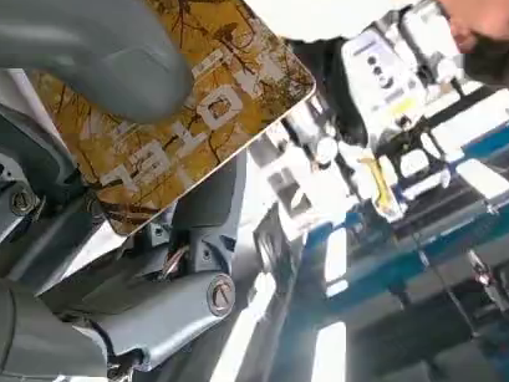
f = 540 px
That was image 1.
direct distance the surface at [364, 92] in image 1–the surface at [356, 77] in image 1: 0.06 metres
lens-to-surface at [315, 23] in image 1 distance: 0.84 metres
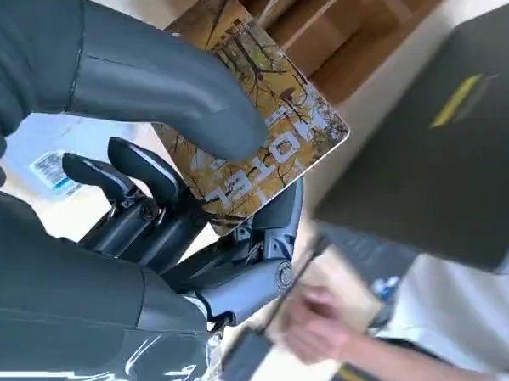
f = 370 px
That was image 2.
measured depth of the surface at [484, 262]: 0.24 metres
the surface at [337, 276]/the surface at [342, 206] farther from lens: The surface at [337, 276]
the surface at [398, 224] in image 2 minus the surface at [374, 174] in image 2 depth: -0.09 metres
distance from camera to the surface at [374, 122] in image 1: 1.96 metres
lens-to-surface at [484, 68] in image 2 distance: 0.40 metres
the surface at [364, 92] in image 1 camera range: 1.94 metres
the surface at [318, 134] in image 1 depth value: 1.97 metres
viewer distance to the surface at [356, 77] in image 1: 1.94 metres
